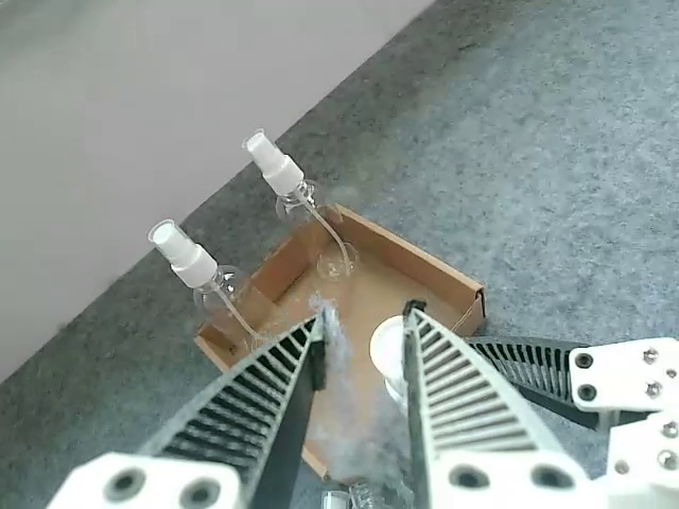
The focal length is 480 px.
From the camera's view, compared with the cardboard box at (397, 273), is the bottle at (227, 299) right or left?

Left

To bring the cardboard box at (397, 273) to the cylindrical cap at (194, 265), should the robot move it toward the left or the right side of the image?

Left

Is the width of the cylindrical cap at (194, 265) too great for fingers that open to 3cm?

No

